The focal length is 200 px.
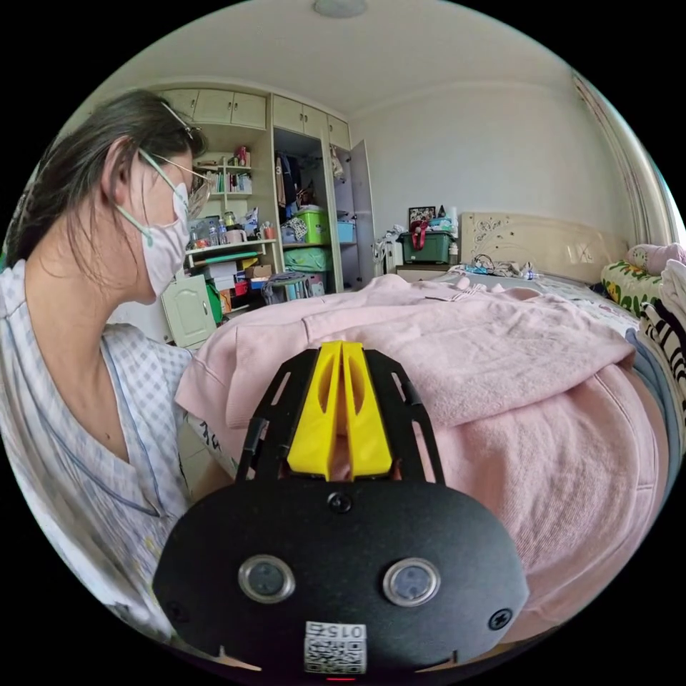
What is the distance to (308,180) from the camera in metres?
1.849

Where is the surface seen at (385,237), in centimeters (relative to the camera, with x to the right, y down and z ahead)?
(44.0, -107.8, 178.3)

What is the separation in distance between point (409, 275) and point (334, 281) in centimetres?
83.3

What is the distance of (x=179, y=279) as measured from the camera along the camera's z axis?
1.165 m

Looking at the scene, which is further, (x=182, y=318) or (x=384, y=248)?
(x=384, y=248)

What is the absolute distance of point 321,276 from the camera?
2.151 m

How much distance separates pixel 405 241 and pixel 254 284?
149.3 centimetres

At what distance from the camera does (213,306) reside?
1.519 metres

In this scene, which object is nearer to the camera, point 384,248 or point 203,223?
point 203,223

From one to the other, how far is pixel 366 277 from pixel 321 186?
1.196m

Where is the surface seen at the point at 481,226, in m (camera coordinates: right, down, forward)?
(1.317, -1.136, 1.416)

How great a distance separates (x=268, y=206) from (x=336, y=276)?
101.4cm

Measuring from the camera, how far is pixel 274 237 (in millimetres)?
1646

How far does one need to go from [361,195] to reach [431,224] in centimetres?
99.5

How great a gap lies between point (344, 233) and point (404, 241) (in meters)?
0.782

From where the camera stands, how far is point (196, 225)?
129.0 cm

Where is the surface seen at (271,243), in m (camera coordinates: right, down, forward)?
(-0.631, -0.957, 1.649)

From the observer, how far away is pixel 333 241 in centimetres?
194.3

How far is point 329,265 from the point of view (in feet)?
6.939

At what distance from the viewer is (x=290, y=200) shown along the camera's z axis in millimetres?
1639
